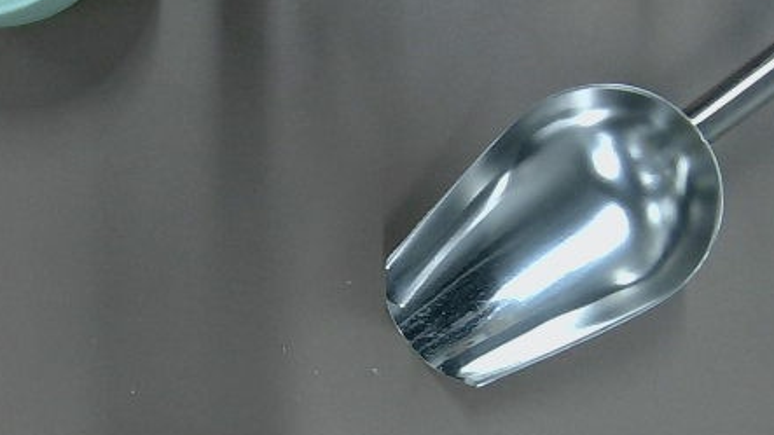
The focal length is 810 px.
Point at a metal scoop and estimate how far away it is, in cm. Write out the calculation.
Pixel: (586, 215)
Edge pixels: (607, 86), (698, 267)
Apparent span = √((698 − 607)² + (267 − 86)²) = 203 px
Actual span ≈ 8.5 cm
Depth = focal length × actual span / apparent span = 810 × 8.5 / 203 = 33.9 cm
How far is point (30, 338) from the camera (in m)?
0.386
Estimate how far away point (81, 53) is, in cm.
39.0
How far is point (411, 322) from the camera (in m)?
0.368
